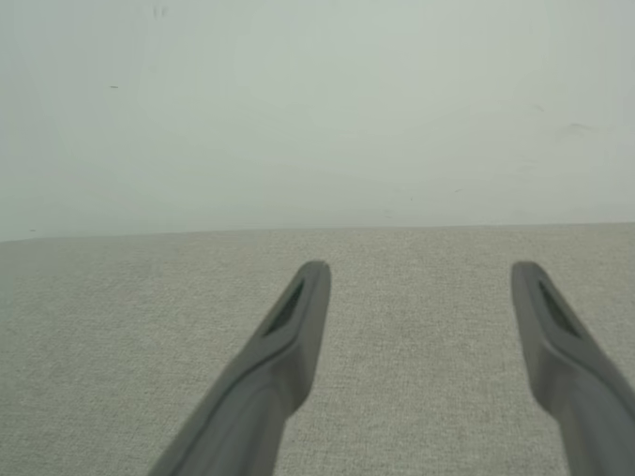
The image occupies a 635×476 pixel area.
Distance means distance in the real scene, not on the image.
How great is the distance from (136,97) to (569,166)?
0.633 m

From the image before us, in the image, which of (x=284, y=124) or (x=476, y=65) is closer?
(x=476, y=65)

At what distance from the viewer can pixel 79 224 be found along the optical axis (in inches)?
34.60

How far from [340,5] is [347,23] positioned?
23 mm

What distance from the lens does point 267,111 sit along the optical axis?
0.677m

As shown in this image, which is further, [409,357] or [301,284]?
[409,357]

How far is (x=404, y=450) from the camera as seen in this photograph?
25.8 centimetres

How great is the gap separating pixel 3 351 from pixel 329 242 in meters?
0.300

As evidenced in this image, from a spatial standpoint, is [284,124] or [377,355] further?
[284,124]

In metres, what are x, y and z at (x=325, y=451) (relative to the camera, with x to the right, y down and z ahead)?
(0.005, 0.126, 0.270)

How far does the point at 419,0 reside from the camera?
1.808ft

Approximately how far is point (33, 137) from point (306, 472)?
0.764 meters

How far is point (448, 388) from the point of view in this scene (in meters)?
0.287

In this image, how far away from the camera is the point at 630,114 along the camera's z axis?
529mm

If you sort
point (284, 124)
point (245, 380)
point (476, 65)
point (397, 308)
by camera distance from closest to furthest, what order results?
point (245, 380) < point (397, 308) < point (476, 65) < point (284, 124)

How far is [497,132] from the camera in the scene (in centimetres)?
59.4

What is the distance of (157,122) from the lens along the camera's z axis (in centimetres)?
73.9

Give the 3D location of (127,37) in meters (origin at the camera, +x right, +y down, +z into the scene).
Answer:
(-0.255, -0.276, 0.691)

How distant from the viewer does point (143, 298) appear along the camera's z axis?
18.28 inches

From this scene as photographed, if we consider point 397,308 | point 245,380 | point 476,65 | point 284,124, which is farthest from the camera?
point 284,124

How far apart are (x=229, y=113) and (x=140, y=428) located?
0.485 metres

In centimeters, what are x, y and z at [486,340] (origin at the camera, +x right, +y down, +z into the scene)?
(12.4, 7.6, 31.8)

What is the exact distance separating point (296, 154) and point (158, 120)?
212 millimetres
